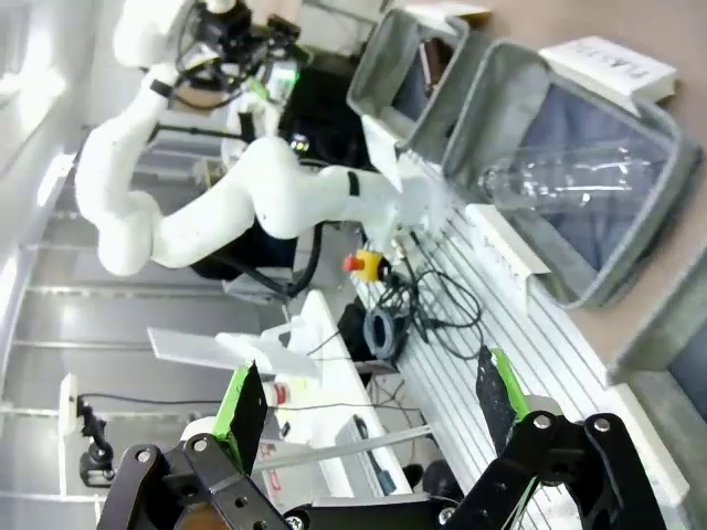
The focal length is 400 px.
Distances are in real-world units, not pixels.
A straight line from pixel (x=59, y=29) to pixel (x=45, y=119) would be 0.91 metres long.
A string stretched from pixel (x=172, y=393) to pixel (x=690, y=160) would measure 3.06 metres.
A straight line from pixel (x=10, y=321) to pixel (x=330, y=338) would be 2.78 metres long.
